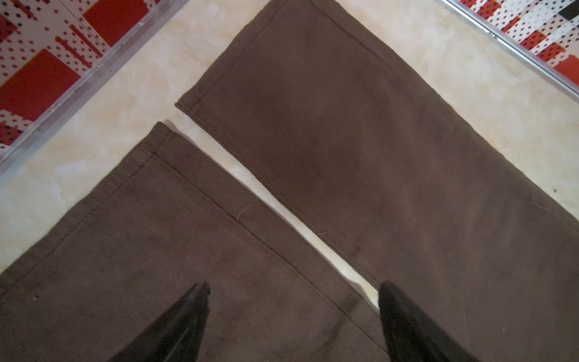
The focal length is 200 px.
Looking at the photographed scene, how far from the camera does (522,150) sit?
0.815 ft

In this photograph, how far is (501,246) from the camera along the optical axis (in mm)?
220

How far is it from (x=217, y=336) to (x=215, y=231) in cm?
8.1

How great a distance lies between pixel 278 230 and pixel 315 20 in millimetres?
231

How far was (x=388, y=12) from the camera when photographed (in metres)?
0.260

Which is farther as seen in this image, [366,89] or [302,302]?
[366,89]

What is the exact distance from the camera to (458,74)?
10.10 inches

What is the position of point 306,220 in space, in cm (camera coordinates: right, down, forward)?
(1.4, 3.8, 19.8)

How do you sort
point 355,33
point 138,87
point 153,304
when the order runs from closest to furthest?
point 153,304, point 138,87, point 355,33

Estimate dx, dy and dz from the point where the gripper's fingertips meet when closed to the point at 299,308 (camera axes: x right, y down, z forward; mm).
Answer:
(7, 59, 87)

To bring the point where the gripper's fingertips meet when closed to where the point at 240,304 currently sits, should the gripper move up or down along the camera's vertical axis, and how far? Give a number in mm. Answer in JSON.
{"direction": "down", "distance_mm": 52}

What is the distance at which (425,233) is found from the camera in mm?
211

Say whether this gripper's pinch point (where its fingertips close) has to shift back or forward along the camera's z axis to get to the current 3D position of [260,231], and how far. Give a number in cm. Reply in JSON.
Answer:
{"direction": "forward", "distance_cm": 9.5}

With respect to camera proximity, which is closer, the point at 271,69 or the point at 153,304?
the point at 153,304

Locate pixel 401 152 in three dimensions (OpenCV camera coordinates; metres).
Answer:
(0.121, -0.027, 0.224)

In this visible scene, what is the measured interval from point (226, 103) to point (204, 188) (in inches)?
3.30

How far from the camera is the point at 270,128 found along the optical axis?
210 mm

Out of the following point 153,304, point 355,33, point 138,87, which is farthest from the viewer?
point 355,33

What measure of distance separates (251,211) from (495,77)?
1.136 feet

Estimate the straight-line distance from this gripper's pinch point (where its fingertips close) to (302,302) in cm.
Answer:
10.4

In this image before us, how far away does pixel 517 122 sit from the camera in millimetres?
255

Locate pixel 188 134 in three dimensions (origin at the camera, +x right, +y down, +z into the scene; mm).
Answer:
(-102, -41, 199)

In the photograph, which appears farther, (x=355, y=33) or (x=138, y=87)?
(x=355, y=33)

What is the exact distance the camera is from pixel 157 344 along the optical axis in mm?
64

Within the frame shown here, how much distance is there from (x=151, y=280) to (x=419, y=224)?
0.848 feet

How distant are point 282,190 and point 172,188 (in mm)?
102

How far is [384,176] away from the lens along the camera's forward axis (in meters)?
0.217
